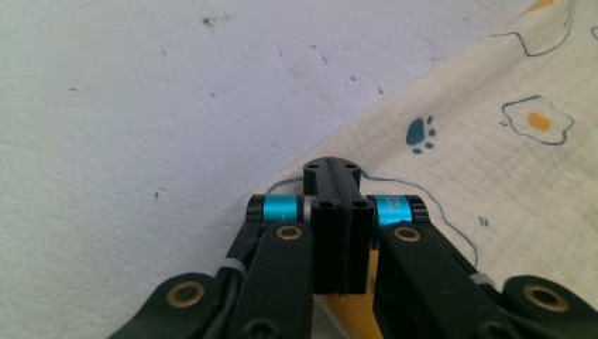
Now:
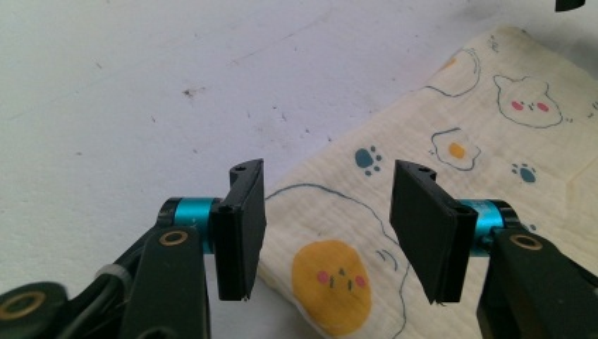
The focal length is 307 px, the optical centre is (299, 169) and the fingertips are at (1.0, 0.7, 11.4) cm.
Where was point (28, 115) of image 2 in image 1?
[14, 37]
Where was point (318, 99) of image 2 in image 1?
[368, 39]
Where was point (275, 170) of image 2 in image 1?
[313, 126]
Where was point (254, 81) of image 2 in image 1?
[289, 11]
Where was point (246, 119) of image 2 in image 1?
[277, 58]
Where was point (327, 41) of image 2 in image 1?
out of view
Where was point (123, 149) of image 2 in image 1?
[126, 86]
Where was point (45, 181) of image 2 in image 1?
[32, 120]
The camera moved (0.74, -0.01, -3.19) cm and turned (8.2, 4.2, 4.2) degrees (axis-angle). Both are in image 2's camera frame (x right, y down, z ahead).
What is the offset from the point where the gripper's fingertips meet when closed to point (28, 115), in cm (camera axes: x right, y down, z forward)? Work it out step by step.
Same point in image 1: (14, 37)
Lens distortion: small
With the camera's turn undone = (14, 37) rotated by (-8.2, -4.2, -4.2) degrees = (-24, 101)
Shift in x = -24 − 28 = -52 px
Pixels from centre = -24 − 299 = -323 px
Depth = (focal length × move right − pixels from centre × move ahead) / shift = (307 × 0.74 − (-323) × (-3.19)) / (-52) = (227.18 − 1030.37) / (-52) = -803.19 / (-52) = 15.4 cm
Right of the camera = (x − centre x) × depth / focal length = (28 − 299) × 15.4 / 307 = -13.6 cm
Down from the camera = (y − centre y) × depth / focal length = (115 − 169) × 15.4 / 307 = -2.7 cm
From the fingertips = (right, down, depth) − fingertips = (-13.6, -2.7, 15.4) − (1.0, 0.7, 11.4) = (-14.6, -3.4, 4.0) cm
Would closing now pinch that exact spot? no
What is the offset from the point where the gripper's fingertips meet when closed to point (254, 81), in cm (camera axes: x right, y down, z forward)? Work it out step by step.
Same point in image 1: (289, 11)
Lens distortion: small
With the camera's turn undone = (289, 11) rotated by (-8.2, -4.2, -4.2) degrees = (258, 64)
Shift in y = 64 − 81 = -17 px
Pixels from centre = 64 − 169 = -105 px
Depth = (focal length × move down − pixels from centre × move ahead) / shift = (307 × (-0.01) − (-105) × (-3.19)) / (-17) = (-3.07 − 334.95) / (-17) = -338.02 / (-17) = 19.9 cm
Right of the camera = (x − centre x) × depth / focal length = (254 − 299) × 19.9 / 307 = -2.9 cm
Down from the camera = (y − centre y) × depth / focal length = (81 − 169) × 19.9 / 307 = -5.7 cm
From the fingertips = (right, down, depth) − fingertips = (-2.9, -5.7, 19.9) − (1.0, 0.7, 11.4) = (-3.9, -6.4, 8.5) cm
Would closing now pinch that exact spot? no
